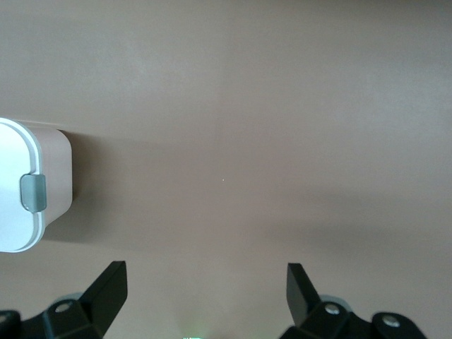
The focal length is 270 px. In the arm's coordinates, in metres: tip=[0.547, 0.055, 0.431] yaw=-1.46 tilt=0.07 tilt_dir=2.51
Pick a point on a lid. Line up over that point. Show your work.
Lid: at (22, 179)
Where the gripper would land: (230, 165)
Offset right in the image ≈ -0.323 m
Offset up in the image ≈ 0.004 m
Image right, in the arm's axes = (cos(yaw), sin(yaw)) = (cos(-1.46), sin(-1.46)) = (0.111, -0.994)
Image up, in the arm's axes = (-sin(yaw), cos(yaw)) = (0.994, 0.111)
Move = offset right × image right + offset up × image up = -0.323 × (0.111, -0.994) + 0.004 × (0.994, 0.111) = (-0.032, 0.322) m
New position = tip + move = (0.547, 0.055) + (-0.032, 0.322) = (0.515, 0.377) m
Distance to move = √((-0.032)² + 0.322²) = 0.324 m
Already lined up (within 0.02 m)? 0.324 ≥ 0.02, so no
